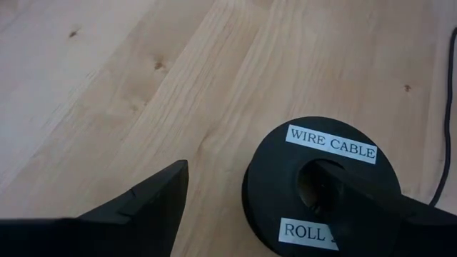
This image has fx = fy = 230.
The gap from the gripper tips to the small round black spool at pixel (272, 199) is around 1.8 cm.
